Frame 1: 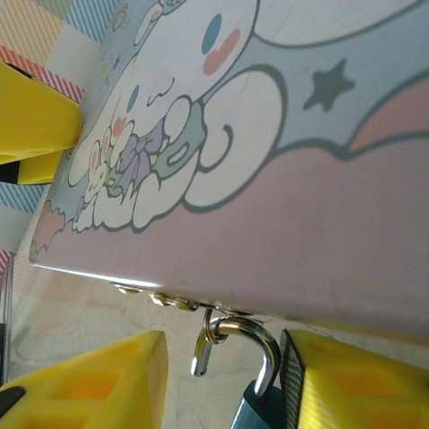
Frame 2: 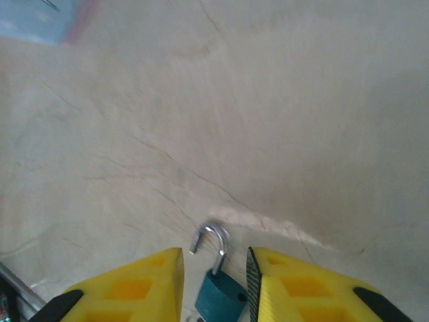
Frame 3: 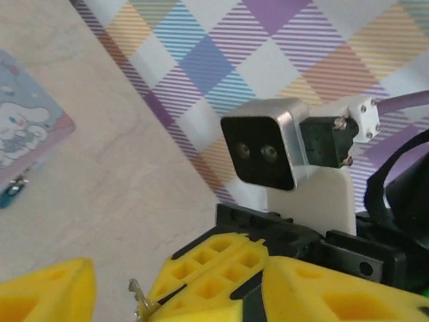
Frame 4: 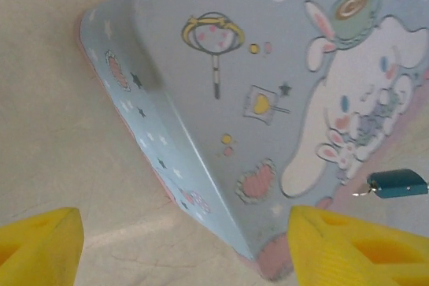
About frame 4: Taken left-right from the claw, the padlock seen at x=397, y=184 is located 12.8 cm right.
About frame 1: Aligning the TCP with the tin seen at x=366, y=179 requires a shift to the right.
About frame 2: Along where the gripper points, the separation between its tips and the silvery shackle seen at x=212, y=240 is 3.6 cm.
